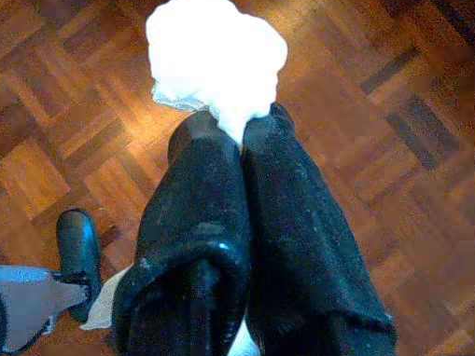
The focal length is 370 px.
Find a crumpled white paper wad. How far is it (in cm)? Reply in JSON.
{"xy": [214, 51], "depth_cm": 8.3}
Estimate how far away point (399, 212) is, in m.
0.665
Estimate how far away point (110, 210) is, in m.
0.673
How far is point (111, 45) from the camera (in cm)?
68.7
